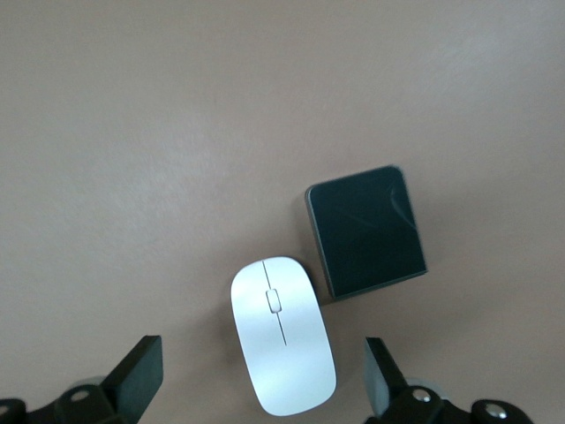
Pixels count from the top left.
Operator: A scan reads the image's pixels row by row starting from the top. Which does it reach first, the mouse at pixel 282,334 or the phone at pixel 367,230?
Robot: the phone
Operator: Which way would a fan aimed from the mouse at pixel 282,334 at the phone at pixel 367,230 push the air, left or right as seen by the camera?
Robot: right
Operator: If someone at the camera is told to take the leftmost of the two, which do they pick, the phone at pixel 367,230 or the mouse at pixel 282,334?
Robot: the mouse
